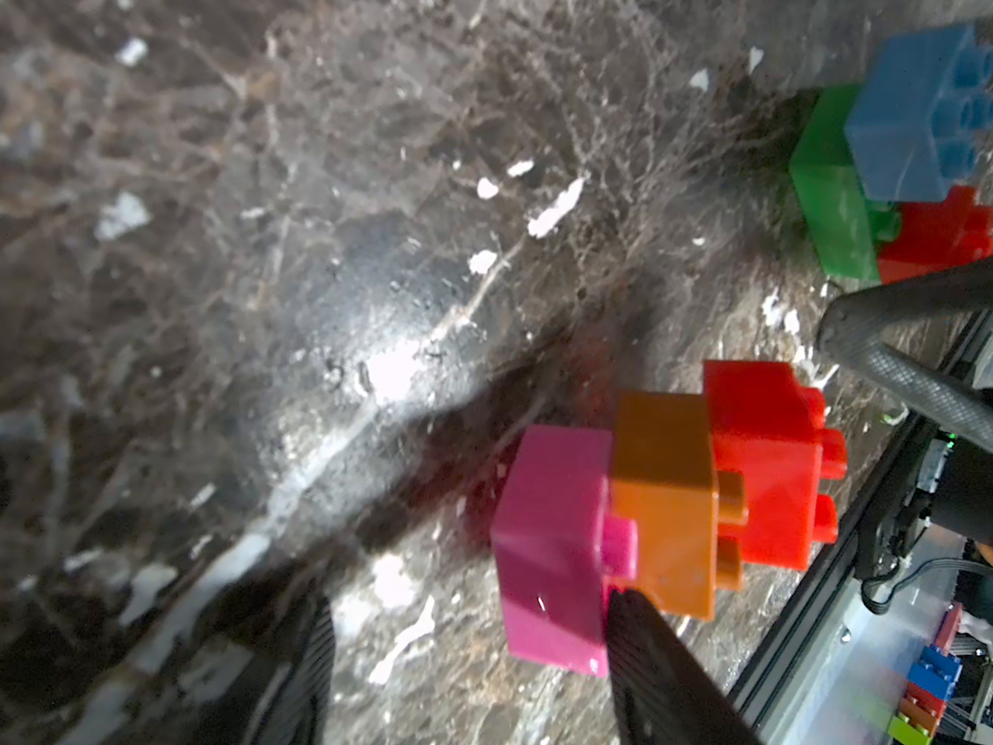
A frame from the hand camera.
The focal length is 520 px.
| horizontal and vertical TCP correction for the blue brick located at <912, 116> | right: 4.7in, up: 2.8in |
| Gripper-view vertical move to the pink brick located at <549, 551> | up |
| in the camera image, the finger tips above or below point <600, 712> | above |
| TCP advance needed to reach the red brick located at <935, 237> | 4.3in |
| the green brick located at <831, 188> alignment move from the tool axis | right: 4.8in, up: 1.8in |
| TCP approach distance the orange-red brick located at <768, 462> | 0.8in |
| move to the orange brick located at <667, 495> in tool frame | right: 1.5in, up: 0.7in, forward: 0.4in |
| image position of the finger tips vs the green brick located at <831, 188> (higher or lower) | lower |
